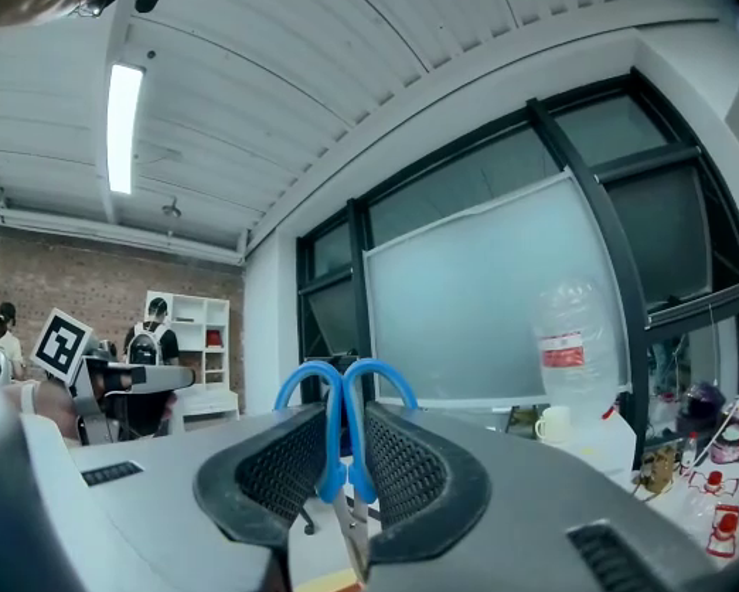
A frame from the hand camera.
(1) Checking: how far is the point at (265, 177) from my camera right now in feet?
Solution: 6.0 feet.
(2) From the camera, how far is the point at (296, 115) in feet?
Solution: 4.2 feet.
(3) Find the distance between the point at (524, 319) and the camera. Report lengths in feet.
Solution: 3.5 feet.
(4) Guess how far the point at (368, 145) is from the lens. Report lengths in feet.
Solution: 4.7 feet.
(5) How far is the point at (520, 221) to the point at (296, 115) in feet?
Solution: 5.6 feet.
(6) Give me the depth of the point at (457, 211). Report lengths in feet.
Solution: 4.8 feet.
(7) Which one is less deep in the scene, the point at (520, 221) or the point at (197, 268)?
Solution: The point at (520, 221).
(8) From the point at (197, 268), how far is the point at (524, 319) in feet?
Solution: 11.5 feet.
